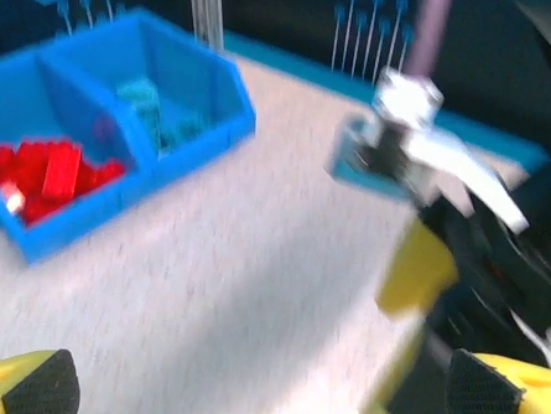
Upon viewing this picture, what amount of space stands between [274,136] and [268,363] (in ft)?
1.064

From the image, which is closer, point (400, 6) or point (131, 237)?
point (131, 237)

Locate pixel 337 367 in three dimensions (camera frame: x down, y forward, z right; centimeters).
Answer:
(14.0, 42.5, 5.4)

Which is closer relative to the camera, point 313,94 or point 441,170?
point 441,170

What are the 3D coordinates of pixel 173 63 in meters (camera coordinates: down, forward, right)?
(-0.195, 0.649, -0.139)

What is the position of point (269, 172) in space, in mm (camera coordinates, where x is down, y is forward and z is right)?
(-42, 599, -8)

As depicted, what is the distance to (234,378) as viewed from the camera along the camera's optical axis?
0.415 m

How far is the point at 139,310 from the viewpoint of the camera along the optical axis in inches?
18.00

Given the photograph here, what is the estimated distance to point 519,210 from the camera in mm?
199

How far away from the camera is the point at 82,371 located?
413mm

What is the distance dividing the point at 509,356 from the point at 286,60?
71.9 cm

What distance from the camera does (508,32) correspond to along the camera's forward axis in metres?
0.595

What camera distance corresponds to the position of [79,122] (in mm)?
579

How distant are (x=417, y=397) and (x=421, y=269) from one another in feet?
0.394

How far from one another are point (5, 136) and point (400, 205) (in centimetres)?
49.8

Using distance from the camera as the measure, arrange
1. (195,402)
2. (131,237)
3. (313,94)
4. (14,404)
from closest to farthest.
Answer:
(14,404)
(195,402)
(131,237)
(313,94)

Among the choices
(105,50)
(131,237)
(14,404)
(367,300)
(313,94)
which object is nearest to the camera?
(14,404)

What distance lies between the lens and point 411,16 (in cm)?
65.6

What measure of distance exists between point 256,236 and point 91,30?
1.174 ft

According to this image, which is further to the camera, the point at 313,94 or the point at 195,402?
the point at 313,94

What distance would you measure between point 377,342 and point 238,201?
8.79 inches

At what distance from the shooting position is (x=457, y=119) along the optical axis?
0.700 metres

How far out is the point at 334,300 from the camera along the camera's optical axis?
1.551ft
